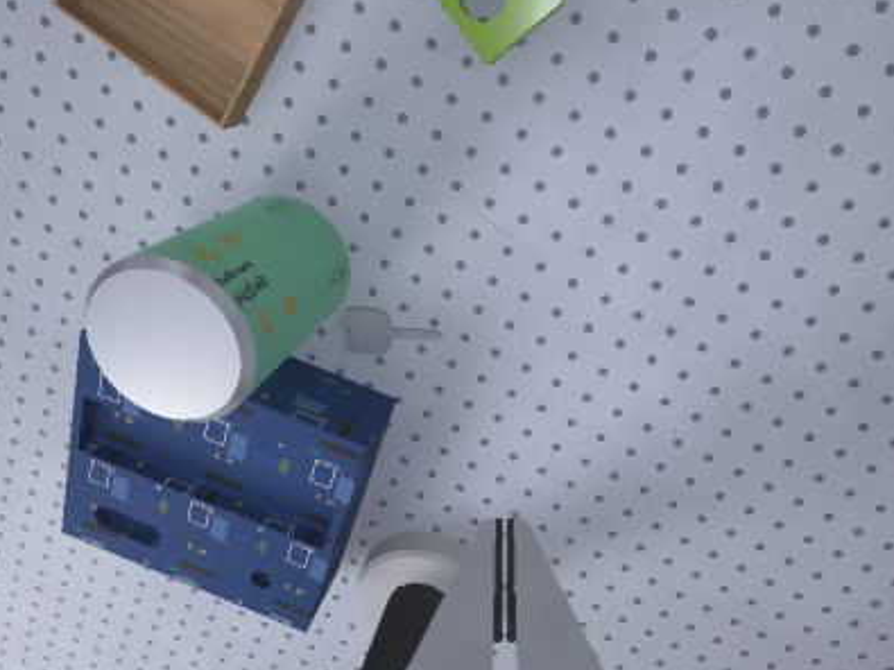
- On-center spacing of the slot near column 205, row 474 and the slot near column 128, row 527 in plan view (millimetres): 73
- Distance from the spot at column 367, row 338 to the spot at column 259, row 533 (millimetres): 127
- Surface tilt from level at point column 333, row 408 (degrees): 90
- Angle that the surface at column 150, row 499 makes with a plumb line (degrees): 90
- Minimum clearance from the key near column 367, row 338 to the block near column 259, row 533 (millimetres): 20
